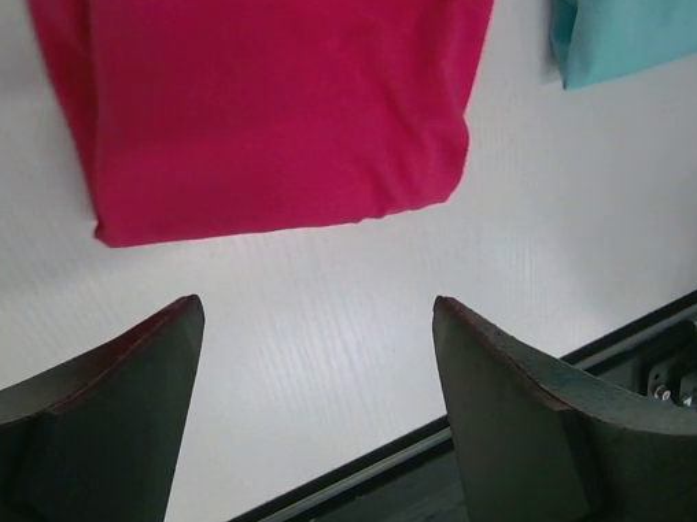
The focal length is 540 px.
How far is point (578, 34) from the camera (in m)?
0.280
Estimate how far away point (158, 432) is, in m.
0.112
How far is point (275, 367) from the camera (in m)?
0.322
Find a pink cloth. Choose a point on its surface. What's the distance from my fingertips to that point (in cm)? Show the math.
Where the fingertips would meet: at (316, 307), depth ≈ 14.9 cm
Pink cloth: at (261, 69), depth ≈ 20.2 cm
Ahead = object depth - fingertip depth = 20.2 - 14.9 = 5.3 cm
Right of the fingertips ≈ -2.1 cm
Down from the fingertips ≈ -8.4 cm
Total distance = √(ahead² + right² + down²) = √(5.3² + (-2.1)² + (-8.4)²) = 10.2 cm
